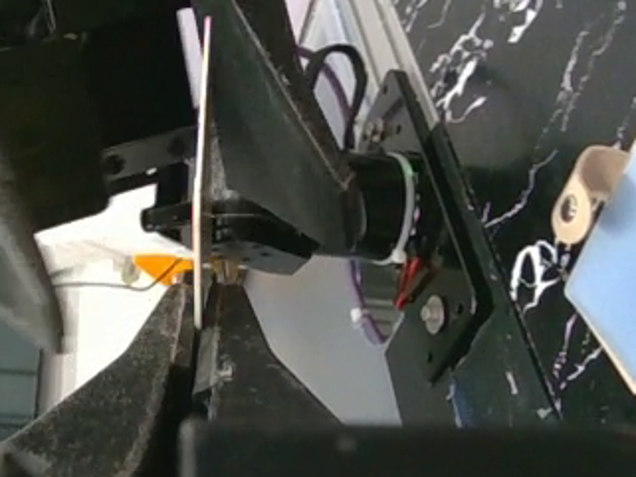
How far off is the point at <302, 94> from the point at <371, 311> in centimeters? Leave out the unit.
37.6

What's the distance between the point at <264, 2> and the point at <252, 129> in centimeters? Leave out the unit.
3.1

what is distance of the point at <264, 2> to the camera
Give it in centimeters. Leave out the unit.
20.8

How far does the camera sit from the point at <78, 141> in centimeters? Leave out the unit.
22.9

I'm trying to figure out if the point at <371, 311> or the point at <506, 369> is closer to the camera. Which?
point at <506, 369>

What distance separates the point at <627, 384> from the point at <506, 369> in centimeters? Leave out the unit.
8.6

